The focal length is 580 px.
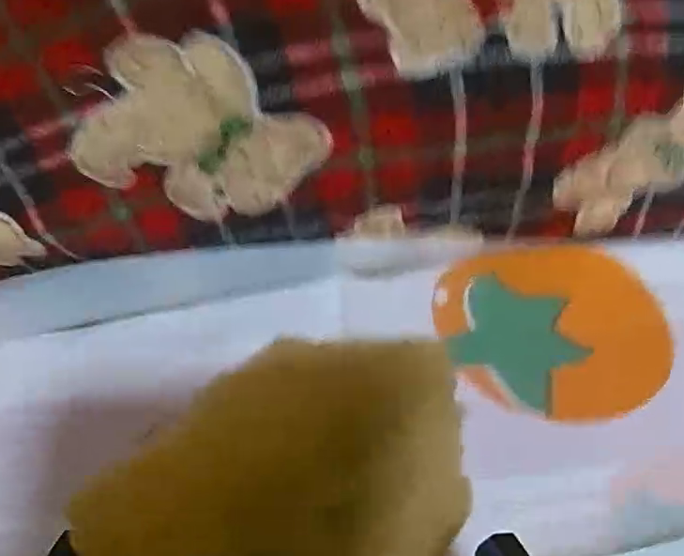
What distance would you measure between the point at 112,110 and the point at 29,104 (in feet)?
0.087

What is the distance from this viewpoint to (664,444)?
148 millimetres

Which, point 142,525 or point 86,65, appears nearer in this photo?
point 142,525

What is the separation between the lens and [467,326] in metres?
0.195

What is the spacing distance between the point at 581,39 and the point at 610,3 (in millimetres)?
16

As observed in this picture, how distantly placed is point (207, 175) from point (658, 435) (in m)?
0.161

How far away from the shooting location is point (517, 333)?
190mm

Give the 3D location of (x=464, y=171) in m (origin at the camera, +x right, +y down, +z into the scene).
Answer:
(0.041, -0.036, 0.188)

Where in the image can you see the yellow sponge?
[271, 538]

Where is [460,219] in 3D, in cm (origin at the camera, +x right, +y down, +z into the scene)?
(4.2, -2.2, 20.5)

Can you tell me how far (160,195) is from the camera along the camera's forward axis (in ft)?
0.601

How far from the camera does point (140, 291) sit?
0.210 meters

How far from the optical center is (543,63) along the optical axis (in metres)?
0.160

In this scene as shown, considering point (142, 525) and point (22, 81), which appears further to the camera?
point (22, 81)

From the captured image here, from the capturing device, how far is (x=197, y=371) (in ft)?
0.641

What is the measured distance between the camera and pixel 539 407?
0.543 feet

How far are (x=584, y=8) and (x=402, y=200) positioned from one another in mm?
89

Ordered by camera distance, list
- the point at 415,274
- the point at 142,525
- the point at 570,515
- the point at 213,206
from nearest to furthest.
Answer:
the point at 142,525 < the point at 570,515 < the point at 213,206 < the point at 415,274
